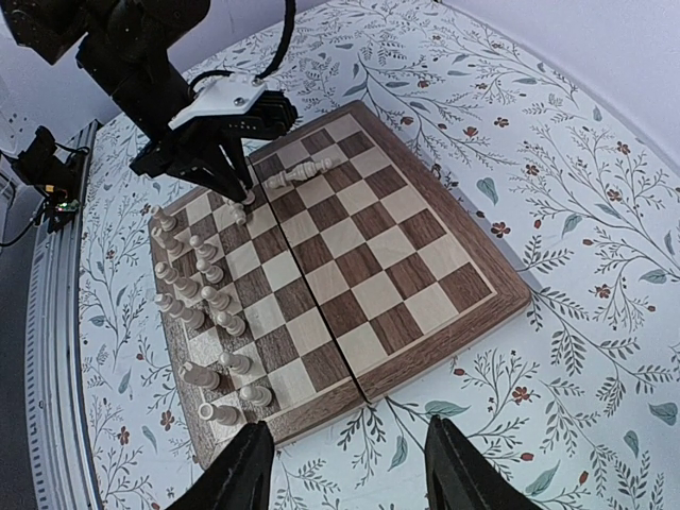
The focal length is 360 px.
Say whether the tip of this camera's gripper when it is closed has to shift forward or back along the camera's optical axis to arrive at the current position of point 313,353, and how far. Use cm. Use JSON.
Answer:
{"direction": "forward", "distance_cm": 16.8}

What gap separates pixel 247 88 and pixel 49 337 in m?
0.428

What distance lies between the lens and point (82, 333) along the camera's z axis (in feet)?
1.192

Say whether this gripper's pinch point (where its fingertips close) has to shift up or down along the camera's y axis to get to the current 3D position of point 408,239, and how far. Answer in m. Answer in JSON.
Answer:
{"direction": "up", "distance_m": 0.063}

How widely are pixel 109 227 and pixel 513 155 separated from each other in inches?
20.38

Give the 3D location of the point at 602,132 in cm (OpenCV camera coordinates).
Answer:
(29.6, -13.6, 31.9)

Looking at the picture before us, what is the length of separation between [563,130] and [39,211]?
2.816 feet

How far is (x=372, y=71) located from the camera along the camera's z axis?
0.454 meters

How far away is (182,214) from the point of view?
0.372 meters

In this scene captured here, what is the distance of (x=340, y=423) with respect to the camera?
0.837 ft

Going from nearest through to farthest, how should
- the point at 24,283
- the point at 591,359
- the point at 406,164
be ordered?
the point at 591,359, the point at 406,164, the point at 24,283

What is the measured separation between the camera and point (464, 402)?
0.240 meters

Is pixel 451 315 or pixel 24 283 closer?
pixel 451 315

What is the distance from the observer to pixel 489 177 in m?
0.327

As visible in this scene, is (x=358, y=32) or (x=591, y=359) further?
(x=358, y=32)

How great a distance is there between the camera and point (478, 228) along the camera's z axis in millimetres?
277

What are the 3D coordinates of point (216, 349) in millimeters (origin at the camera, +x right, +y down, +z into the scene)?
(-104, 80, 283)

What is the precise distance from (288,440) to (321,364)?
2.45 inches

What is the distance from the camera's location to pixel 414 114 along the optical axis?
0.392m

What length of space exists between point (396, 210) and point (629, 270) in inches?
8.60

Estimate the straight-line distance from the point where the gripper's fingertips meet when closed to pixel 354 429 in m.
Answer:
0.177

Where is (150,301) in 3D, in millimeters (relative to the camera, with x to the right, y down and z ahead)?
(-209, 53, 358)

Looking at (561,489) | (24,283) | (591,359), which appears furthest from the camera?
(24,283)

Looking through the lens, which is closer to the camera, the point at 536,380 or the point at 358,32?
the point at 536,380

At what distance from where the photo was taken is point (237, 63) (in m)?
0.571

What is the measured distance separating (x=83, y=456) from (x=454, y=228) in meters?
0.445

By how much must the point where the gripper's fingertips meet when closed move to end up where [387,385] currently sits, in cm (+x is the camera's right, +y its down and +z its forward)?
(3.1, 3.9, 14.4)
